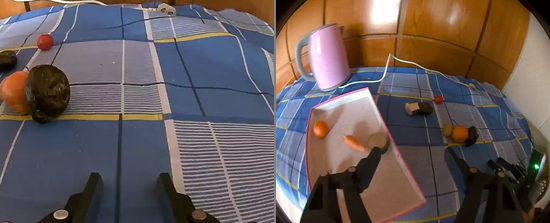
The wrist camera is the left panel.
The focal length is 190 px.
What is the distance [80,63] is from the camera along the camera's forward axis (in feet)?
0.75

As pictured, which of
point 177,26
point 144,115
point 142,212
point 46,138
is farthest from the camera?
point 177,26

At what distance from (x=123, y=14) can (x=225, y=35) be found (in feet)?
0.57

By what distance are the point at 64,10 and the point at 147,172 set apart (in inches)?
15.25

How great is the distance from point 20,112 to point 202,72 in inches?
8.28

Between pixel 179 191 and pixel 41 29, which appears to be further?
pixel 41 29

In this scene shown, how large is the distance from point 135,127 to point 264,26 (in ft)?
1.58

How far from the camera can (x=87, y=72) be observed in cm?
21.5

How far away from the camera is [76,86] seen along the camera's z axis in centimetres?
19.7

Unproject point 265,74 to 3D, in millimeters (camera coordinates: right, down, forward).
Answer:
(183, -56, 225)

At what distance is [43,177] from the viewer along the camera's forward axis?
12.1cm

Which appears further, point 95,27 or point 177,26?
point 95,27

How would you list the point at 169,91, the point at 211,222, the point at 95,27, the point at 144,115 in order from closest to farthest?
the point at 211,222 < the point at 144,115 < the point at 169,91 < the point at 95,27

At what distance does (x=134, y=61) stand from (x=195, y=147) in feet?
0.44

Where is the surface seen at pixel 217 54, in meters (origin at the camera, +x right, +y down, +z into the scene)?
(0.114, -0.082, 0.248)

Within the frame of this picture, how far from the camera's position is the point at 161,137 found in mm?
153

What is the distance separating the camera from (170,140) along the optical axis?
0.494ft

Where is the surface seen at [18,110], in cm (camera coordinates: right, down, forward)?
(-11.0, -0.3, 15.5)

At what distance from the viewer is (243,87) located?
0.21m

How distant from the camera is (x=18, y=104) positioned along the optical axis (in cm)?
14.9

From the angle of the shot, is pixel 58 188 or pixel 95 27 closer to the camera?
pixel 58 188

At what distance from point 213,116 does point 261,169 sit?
0.07 meters

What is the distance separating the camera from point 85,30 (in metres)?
0.30
